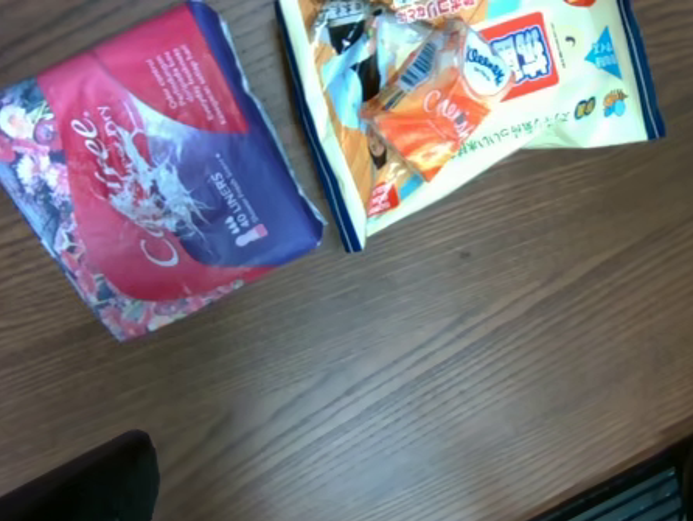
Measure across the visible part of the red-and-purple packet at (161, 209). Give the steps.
Actual span ≈ 12.7 cm
Endpoints: (82, 53), (208, 303)
Span in the image = √((208 - 82)² + (303 - 53)²) = 280 px
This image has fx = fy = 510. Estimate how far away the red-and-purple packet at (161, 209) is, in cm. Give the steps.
Depth = focal length · actual span / span in the image = 510 · 12.7 / 280 = 23.1 cm
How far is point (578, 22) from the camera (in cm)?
29.0
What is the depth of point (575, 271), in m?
0.380
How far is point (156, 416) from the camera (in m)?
0.327
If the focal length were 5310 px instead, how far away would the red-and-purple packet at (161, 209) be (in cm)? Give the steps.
Depth = focal length · actual span / span in the image = 5310 · 12.7 / 280 = 240.8 cm
